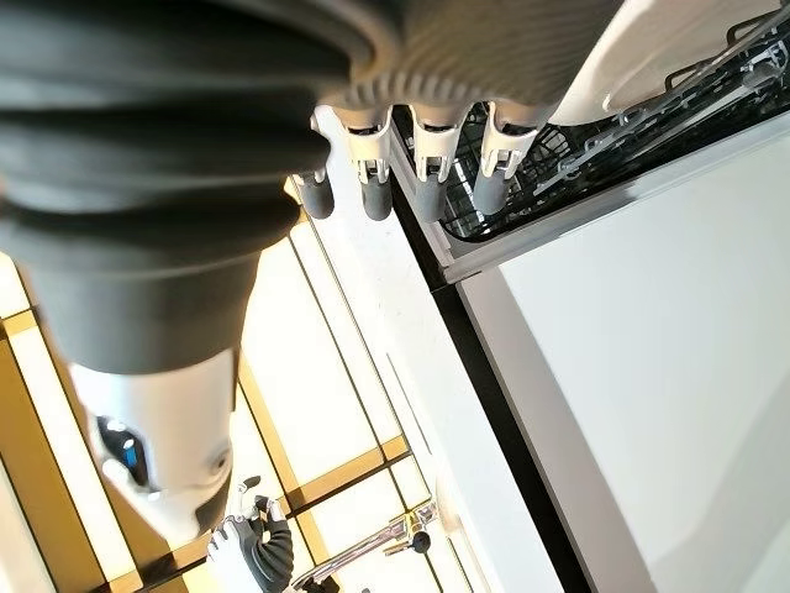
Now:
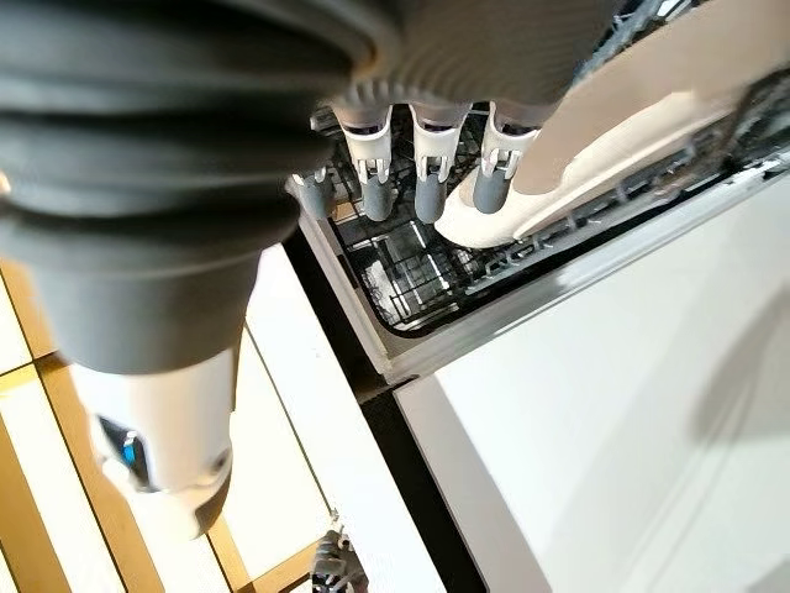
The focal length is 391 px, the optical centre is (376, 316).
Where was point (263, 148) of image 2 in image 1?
on the gripper
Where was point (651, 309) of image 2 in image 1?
[726, 220]
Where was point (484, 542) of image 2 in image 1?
[535, 421]
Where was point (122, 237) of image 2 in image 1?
on the gripper
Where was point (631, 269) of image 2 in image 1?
[710, 178]
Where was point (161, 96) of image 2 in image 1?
on the gripper
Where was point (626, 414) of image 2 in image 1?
[687, 321]
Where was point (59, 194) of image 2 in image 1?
on the gripper
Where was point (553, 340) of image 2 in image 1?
[621, 243]
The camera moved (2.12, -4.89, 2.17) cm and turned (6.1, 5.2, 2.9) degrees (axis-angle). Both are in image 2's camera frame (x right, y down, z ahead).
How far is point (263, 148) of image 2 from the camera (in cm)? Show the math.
Same point in image 1: it moves with the camera, so can't triangulate
Depth by eye ~ 5.2 cm
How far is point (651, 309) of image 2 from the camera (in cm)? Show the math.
Same point in image 1: (726, 220)
Lens distortion: small
Without the rotation = (726, 220) rotated by (-6.1, -5.2, -2.9) degrees = (657, 253)
Disparity in y = 253 - 309 = -56 px
Pixels from centre = 253 - 316 = -63 px
Depth = (focal length * move down - pixels from centre * move ahead) / disparity = (391 * (-4.89) - (-63) * 2.17) / (-56) = (-1911.99 - (-136.71)) / (-56) = -1775.28 / (-56) = 31.7 cm
